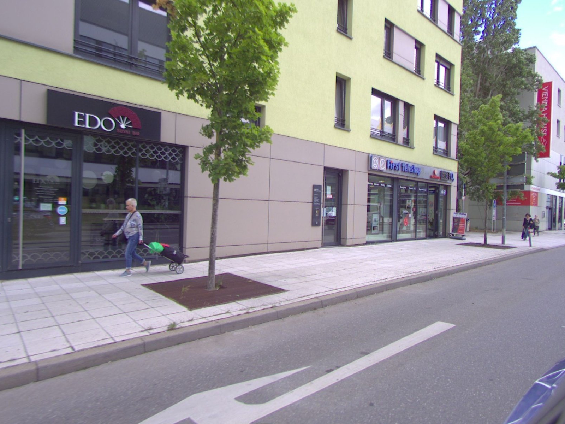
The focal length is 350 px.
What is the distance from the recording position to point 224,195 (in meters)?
9.45

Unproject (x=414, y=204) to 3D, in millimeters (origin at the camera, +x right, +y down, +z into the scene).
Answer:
(6456, -370, 17559)

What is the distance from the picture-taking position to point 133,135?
7602 millimetres

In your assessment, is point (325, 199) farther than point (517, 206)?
No

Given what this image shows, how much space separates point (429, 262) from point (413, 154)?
7425 millimetres

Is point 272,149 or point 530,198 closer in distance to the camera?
point 272,149

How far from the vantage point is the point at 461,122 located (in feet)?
75.3

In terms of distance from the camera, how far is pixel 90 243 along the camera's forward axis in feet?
30.5

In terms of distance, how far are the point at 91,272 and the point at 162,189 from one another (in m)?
3.09

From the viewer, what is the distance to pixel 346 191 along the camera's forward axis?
13212mm

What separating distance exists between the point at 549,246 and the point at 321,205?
11.5 m

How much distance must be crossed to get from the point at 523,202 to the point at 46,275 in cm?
3447

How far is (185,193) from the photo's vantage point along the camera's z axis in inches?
347

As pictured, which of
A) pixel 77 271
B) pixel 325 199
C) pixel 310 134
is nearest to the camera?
pixel 77 271

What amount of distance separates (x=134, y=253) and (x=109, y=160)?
4.65 m

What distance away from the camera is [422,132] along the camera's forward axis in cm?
1705

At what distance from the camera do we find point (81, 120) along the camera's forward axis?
22.7 feet

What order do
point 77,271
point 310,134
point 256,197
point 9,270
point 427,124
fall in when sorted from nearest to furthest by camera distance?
point 9,270, point 77,271, point 256,197, point 310,134, point 427,124

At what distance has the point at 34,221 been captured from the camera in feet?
27.9

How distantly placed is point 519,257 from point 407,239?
14.8 ft

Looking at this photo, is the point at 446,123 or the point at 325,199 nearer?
the point at 325,199

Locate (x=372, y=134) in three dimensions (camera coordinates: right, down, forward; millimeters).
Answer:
(3566, -2954, 14110)

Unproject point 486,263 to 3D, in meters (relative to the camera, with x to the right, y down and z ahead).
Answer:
(6.18, 1.49, 10.99)
